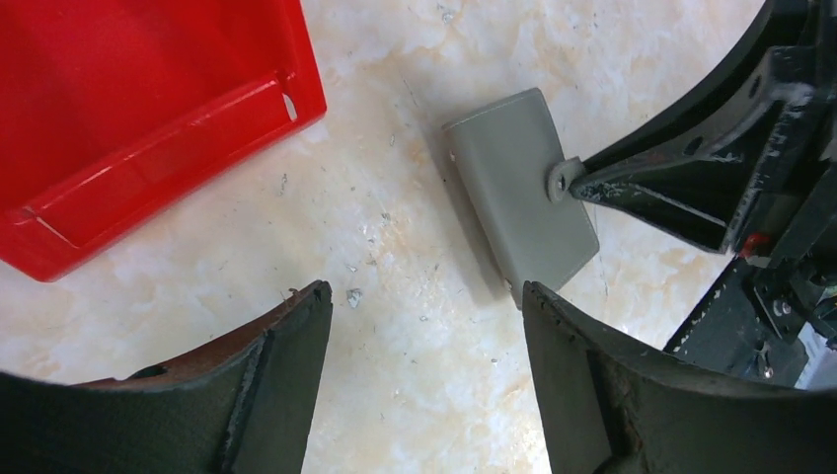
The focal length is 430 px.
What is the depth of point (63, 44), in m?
0.170
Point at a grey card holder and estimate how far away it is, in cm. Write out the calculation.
Location: (503, 143)
Opposite edges: (488, 106), (564, 282)
Apparent span = √((564 - 488)² + (282 - 106)²) = 192 px
True span ≈ 10.4 cm
Distance = focal length · true span / apparent span = 430 · 10.4 / 192 = 23.3 cm
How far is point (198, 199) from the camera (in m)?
0.187
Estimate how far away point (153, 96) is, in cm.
18.1
